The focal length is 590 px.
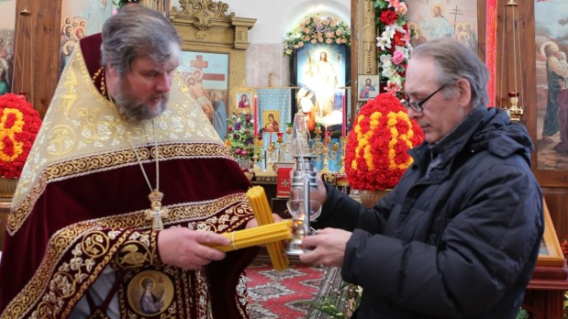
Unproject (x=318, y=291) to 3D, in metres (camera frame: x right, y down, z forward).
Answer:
(0.38, 1.46, 6.62)

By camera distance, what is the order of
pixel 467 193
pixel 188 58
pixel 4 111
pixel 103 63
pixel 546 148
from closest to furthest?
pixel 467 193
pixel 103 63
pixel 4 111
pixel 546 148
pixel 188 58

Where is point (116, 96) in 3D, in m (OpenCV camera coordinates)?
(-0.60, -0.23, 2.09)

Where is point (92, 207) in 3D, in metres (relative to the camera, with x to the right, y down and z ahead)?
(-0.67, 0.17, 2.06)

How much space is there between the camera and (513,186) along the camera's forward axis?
1.68m

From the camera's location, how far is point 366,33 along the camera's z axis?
658 cm

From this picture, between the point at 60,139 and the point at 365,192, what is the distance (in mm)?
2369

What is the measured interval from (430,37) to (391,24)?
1.84ft

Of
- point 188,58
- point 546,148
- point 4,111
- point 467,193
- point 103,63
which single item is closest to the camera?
point 467,193

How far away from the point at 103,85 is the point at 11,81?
20.2 feet

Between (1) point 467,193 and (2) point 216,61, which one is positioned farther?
(2) point 216,61

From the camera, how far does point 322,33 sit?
47.0 feet

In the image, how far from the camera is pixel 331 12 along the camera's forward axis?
1473 cm

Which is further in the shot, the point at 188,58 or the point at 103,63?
the point at 188,58

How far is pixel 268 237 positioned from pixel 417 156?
0.65m

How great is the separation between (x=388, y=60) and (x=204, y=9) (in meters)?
8.05

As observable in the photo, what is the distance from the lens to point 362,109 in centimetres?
403

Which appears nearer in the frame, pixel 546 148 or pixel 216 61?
pixel 546 148

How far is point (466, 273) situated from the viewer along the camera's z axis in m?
1.62

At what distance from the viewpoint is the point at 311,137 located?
42.5 feet

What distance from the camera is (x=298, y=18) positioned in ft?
48.4

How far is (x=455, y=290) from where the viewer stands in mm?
1633

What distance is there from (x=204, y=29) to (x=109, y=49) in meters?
11.8
